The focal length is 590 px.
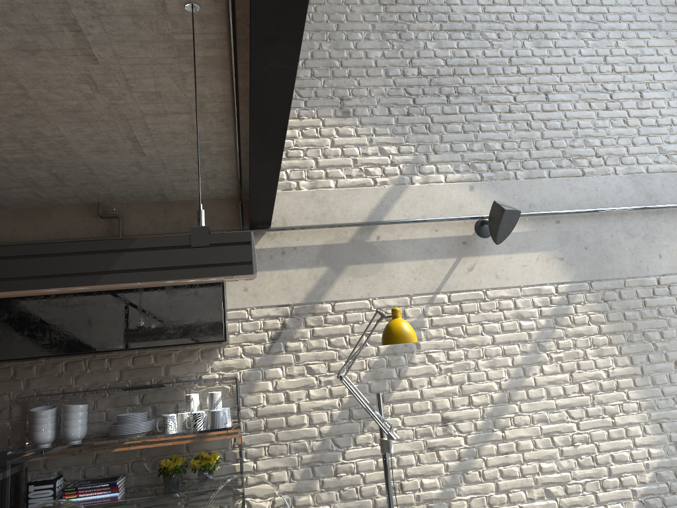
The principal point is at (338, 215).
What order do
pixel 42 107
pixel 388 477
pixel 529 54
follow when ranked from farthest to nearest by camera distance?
pixel 529 54, pixel 388 477, pixel 42 107

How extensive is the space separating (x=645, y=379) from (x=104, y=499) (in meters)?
3.60

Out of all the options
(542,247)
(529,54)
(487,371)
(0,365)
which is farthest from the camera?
(529,54)

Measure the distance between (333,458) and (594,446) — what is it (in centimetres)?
179

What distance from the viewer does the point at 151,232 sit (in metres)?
3.86

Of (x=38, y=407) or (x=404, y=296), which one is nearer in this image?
(x=38, y=407)

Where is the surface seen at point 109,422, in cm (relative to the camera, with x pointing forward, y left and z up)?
(354, 138, -125)

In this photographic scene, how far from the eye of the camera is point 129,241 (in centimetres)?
156

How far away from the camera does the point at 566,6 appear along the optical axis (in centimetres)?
478

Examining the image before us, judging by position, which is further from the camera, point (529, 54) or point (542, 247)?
point (529, 54)

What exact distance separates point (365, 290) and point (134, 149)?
180 centimetres

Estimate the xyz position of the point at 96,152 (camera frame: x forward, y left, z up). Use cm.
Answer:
(294, 122, 32)

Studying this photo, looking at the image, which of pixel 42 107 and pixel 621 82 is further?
pixel 621 82

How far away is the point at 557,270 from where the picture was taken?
4.22 metres

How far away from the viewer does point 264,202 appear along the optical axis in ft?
10.9

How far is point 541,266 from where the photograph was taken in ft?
13.8

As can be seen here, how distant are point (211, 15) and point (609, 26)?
404cm

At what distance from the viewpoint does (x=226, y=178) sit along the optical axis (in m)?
3.57

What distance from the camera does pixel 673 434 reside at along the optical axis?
13.3 ft

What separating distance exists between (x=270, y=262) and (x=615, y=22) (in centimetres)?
345

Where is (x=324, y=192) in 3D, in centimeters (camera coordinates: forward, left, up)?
(410, 10, 17)

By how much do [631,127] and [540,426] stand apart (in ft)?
7.89

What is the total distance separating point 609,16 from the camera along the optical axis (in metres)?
4.81
